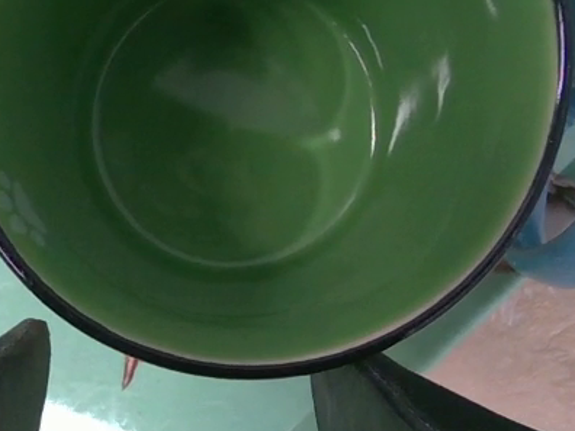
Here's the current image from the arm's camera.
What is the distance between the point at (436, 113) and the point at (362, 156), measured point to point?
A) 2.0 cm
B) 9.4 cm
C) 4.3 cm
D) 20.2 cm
A)
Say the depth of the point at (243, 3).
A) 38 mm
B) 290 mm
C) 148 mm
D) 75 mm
C)
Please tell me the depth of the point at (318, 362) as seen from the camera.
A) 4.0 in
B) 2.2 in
A)
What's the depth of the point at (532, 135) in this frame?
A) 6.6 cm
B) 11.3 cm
B)
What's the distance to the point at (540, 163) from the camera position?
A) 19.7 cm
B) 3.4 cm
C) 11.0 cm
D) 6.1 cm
C)
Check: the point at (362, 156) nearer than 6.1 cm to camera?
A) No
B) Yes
A)
